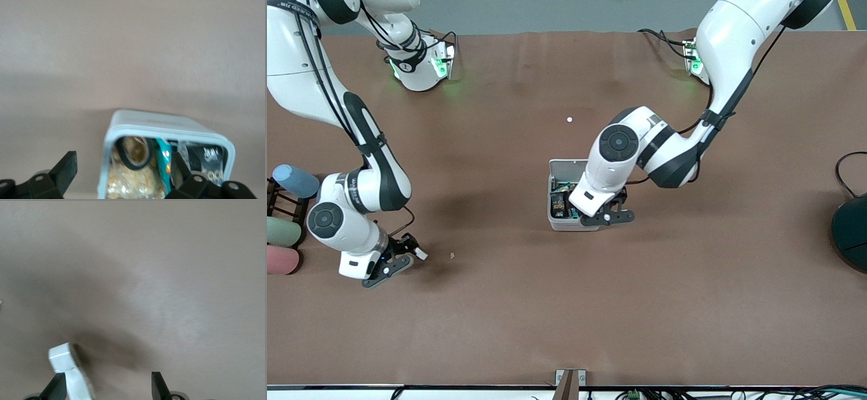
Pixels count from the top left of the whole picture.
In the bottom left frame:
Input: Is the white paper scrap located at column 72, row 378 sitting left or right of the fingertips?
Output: That's left.
